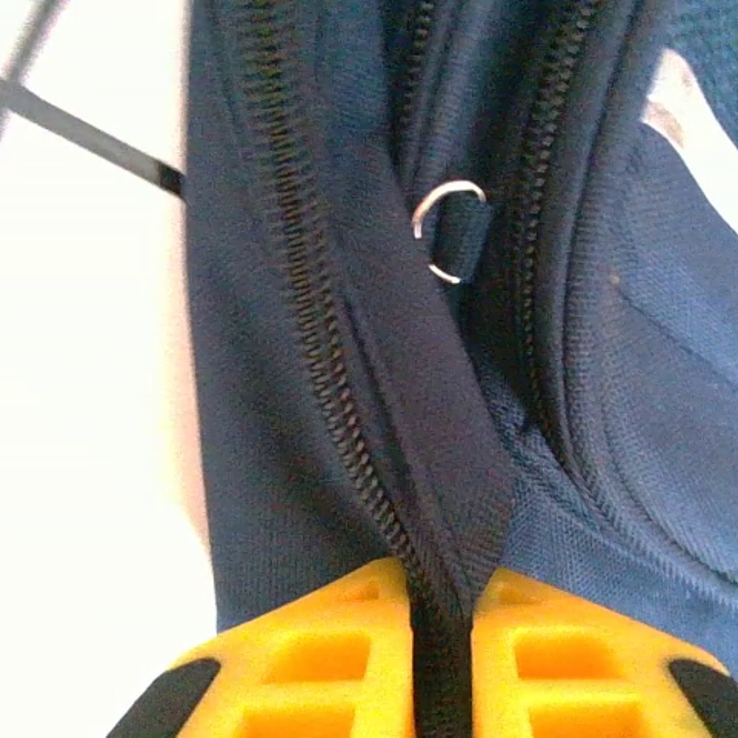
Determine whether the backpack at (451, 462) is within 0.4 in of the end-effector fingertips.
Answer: No
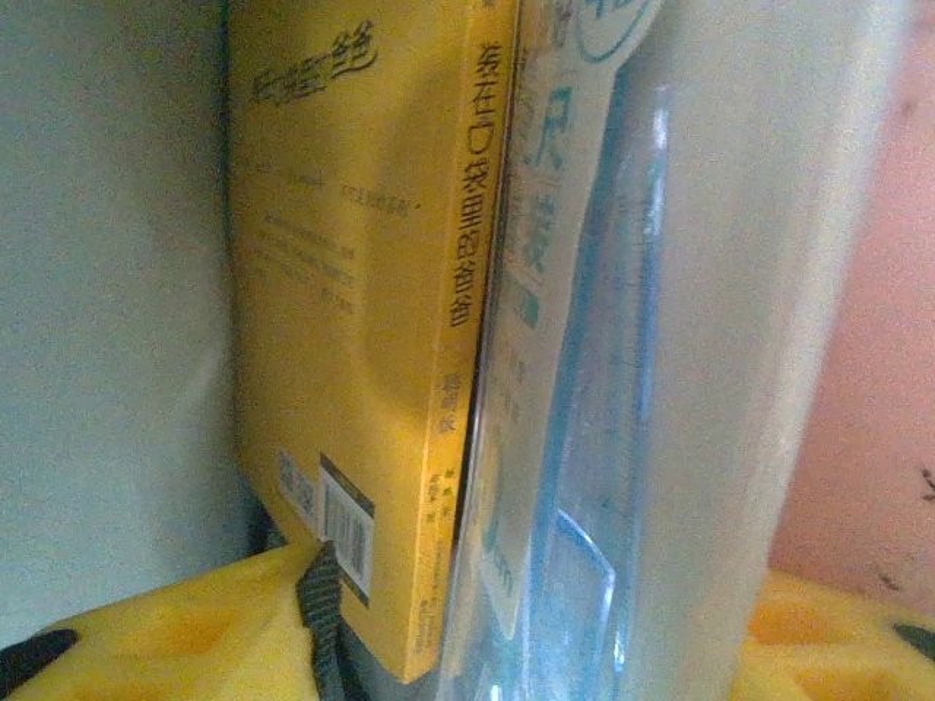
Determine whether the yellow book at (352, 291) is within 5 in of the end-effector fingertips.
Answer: Yes
